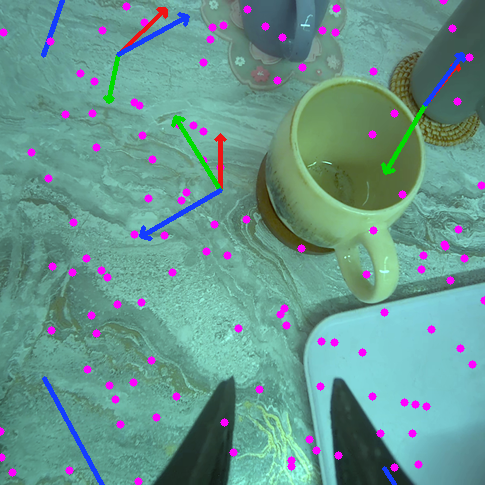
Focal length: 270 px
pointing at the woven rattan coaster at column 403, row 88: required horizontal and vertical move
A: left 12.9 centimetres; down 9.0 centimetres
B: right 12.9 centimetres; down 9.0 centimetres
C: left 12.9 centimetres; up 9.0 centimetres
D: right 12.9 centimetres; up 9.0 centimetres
D: right 12.9 centimetres; up 9.0 centimetres
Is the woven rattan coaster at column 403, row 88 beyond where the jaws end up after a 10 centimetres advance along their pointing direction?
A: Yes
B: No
A: Yes
